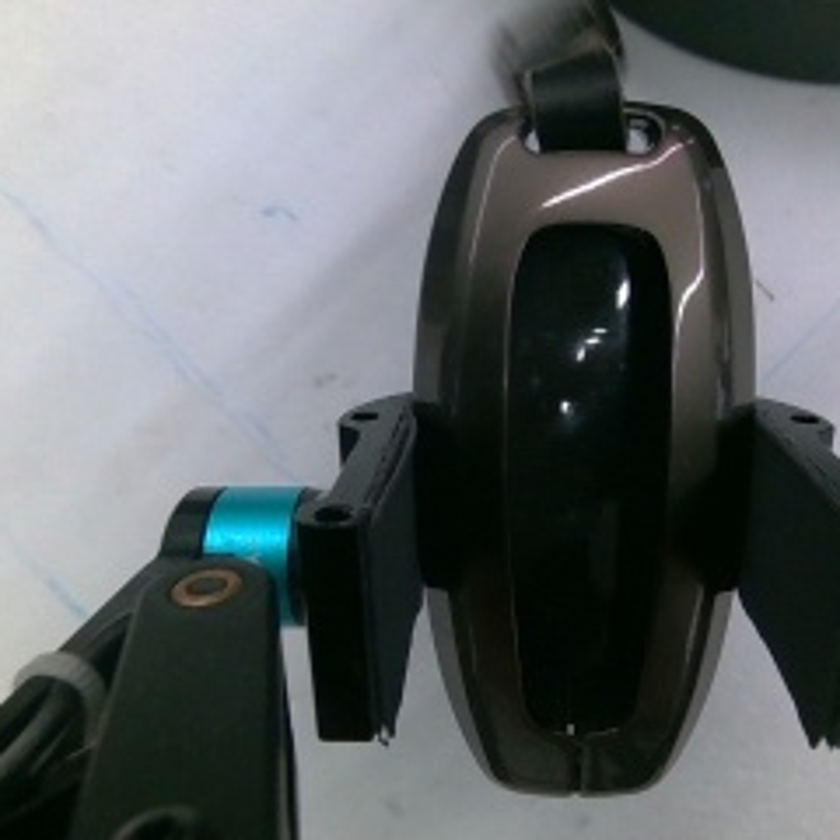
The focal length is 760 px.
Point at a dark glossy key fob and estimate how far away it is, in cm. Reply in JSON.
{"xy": [582, 334], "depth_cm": 7.5}
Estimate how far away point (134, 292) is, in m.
0.154
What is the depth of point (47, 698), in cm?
6.3
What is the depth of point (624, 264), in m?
0.074
